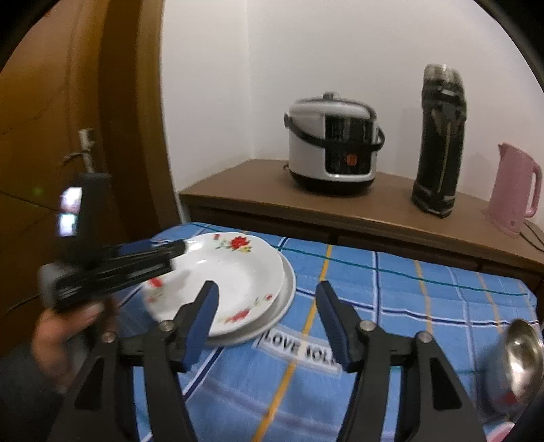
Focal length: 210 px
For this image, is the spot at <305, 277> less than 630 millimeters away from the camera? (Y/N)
Y
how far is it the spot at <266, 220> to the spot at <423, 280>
About 314 millimeters, straight-line.
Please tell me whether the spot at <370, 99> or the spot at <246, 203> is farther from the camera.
The spot at <370, 99> is farther.
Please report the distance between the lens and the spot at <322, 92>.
About 567 millimeters.
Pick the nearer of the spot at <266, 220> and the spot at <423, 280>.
The nearer one is the spot at <423, 280>.
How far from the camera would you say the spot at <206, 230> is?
Its depth is about 398 millimeters.
